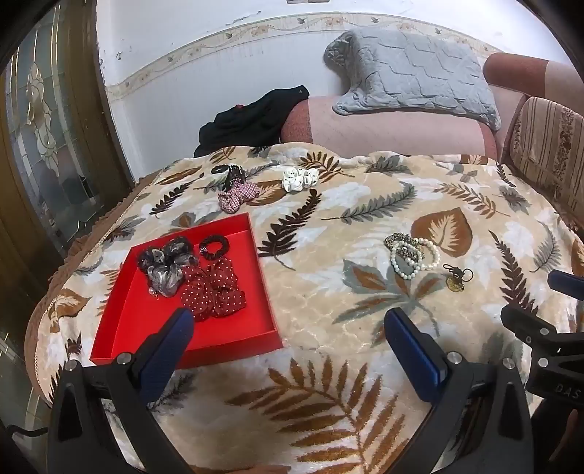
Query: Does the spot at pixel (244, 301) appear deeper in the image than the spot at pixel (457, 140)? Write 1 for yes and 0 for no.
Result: 0
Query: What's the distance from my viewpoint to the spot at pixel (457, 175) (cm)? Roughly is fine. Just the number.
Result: 47
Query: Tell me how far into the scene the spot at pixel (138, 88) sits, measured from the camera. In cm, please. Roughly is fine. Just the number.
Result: 72
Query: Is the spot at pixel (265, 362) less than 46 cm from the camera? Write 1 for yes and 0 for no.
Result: 1
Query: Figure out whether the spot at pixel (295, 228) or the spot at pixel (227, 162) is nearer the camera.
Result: spot at pixel (295, 228)
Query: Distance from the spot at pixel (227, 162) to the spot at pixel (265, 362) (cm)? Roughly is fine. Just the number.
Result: 60
